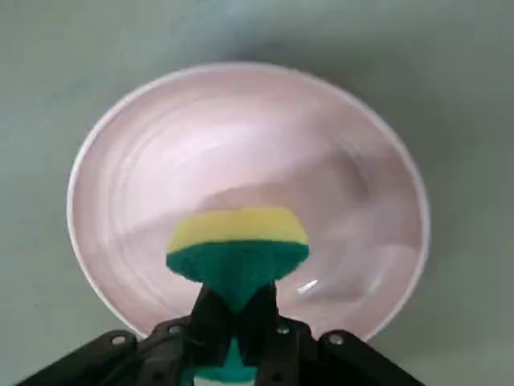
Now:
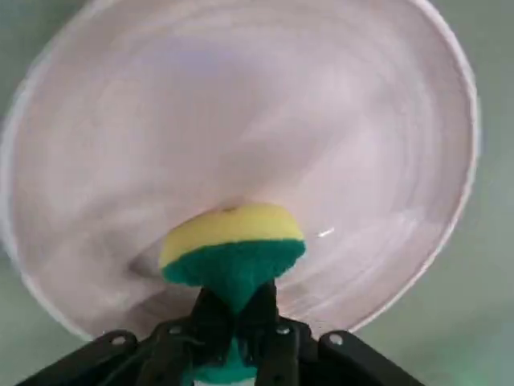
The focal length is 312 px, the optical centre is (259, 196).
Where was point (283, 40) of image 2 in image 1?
[260, 115]
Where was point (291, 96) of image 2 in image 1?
[267, 155]
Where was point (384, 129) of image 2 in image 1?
[348, 191]
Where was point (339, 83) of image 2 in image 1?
[306, 149]
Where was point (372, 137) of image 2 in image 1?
[337, 196]
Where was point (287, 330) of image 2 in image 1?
on the gripper
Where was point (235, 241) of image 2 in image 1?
moved
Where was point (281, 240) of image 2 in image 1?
moved
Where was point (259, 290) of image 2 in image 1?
on the gripper
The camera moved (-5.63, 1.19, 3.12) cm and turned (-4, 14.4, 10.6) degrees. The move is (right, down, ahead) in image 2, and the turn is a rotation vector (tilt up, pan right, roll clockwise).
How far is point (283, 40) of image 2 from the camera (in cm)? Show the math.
In image 1: (260, 115)
Lens distortion: small
With the camera's turn undone = (260, 115) rotated by (4, -14.4, -10.6) degrees = (161, 97)
Disparity in x = 161 − 283 = -122 px
Pixels from centre = 161 − 259 = -98 px
Depth = (focal length × move right − pixels from centre × move ahead) / disparity = (312 × (-5.63) − (-98) × 3.12) / (-122) = (-1756.56 − (-305.76)) / (-122) = -1450.8 / (-122) = 11.9 cm
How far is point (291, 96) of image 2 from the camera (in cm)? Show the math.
In image 1: (267, 155)
Lens distortion: small
With the camera's turn undone = (267, 155) rotated by (4, -14.4, -10.6) degrees = (177, 138)
Disparity in x = 177 − 291 = -114 px
Pixels from centre = 177 − 259 = -82 px
Depth = (focal length × move right − pixels from centre × move ahead) / disparity = (312 × (-5.63) − (-82) × 3.12) / (-114) = (-1756.56 − (-255.84)) / (-114) = -1500.72 / (-114) = 13.2 cm
